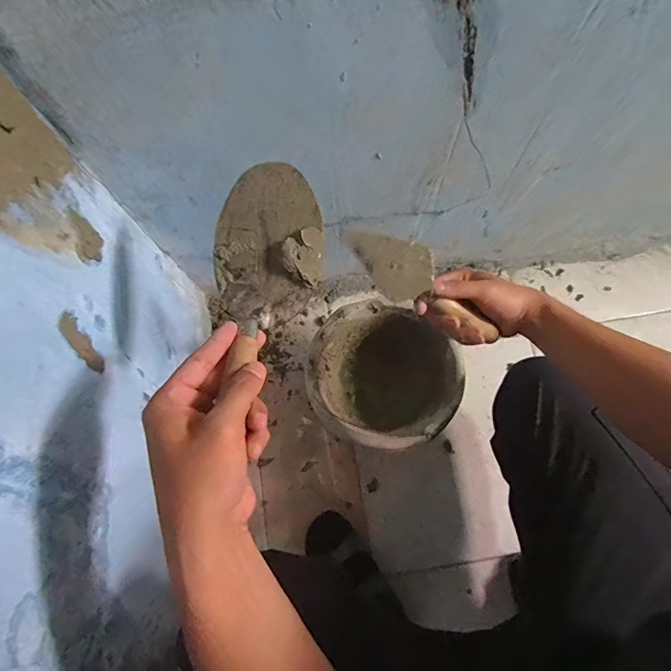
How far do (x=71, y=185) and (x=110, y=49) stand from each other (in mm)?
148

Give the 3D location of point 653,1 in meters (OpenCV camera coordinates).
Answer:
(0.311, -0.327, 0.410)

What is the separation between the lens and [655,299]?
0.909 meters

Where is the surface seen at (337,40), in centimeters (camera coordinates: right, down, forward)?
(0.2, -27.6, 39.2)

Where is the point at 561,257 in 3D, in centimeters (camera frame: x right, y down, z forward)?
(50.0, -17.2, 92.6)

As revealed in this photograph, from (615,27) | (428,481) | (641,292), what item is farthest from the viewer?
(641,292)

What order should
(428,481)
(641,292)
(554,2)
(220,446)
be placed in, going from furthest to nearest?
(641,292), (428,481), (554,2), (220,446)

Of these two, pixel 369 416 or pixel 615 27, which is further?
pixel 369 416

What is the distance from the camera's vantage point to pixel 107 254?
49.7 centimetres

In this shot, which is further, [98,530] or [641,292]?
[641,292]

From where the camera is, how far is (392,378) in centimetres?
86.5

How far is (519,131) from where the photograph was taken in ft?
1.791

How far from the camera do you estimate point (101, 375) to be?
17.71 inches

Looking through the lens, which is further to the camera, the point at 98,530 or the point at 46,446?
the point at 98,530

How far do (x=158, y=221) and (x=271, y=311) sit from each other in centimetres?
31.9

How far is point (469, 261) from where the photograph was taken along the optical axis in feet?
2.973

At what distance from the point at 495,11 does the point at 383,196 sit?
0.277 metres

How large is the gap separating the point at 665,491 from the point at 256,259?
0.534 m

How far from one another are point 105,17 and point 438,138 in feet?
1.235

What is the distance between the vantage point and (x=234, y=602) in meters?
0.257

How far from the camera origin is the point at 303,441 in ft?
2.732

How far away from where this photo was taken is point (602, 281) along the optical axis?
3.030ft

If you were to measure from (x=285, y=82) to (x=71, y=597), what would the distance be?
20.15 inches
